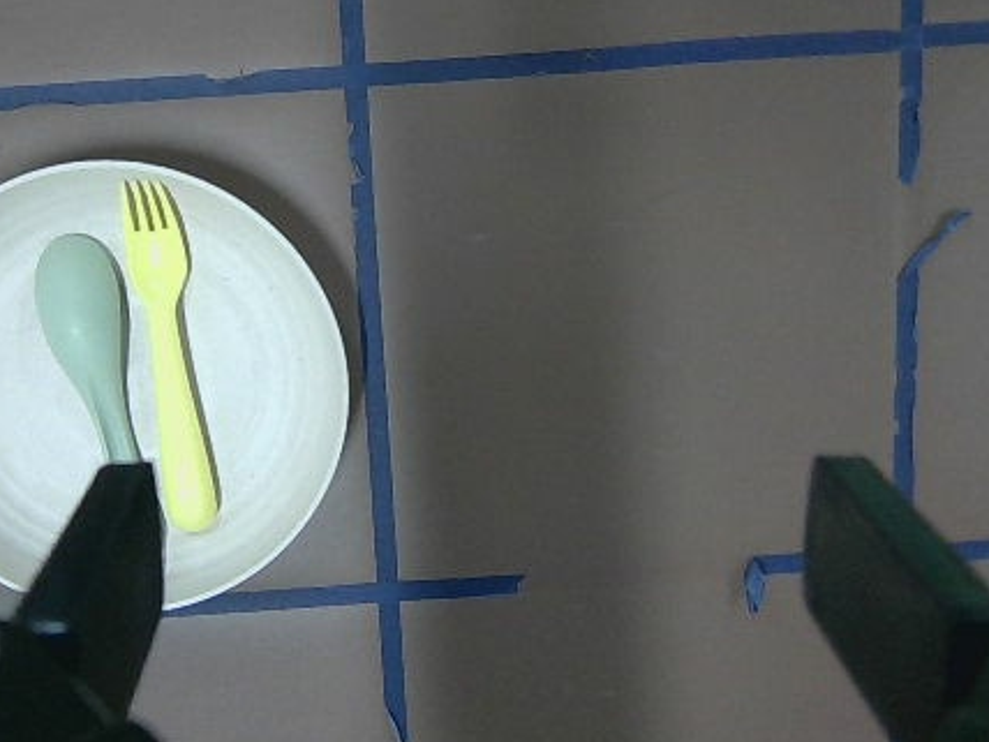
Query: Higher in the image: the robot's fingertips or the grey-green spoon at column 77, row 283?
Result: The grey-green spoon at column 77, row 283.
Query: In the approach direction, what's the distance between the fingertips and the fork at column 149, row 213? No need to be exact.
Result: 0.31m.
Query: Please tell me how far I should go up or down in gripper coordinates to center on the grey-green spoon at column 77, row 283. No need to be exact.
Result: Down 0.05m.
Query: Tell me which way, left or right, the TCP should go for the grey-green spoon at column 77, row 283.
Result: Left.
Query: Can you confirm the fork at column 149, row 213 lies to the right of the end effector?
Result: No.
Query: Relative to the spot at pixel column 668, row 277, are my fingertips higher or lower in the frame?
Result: Lower.
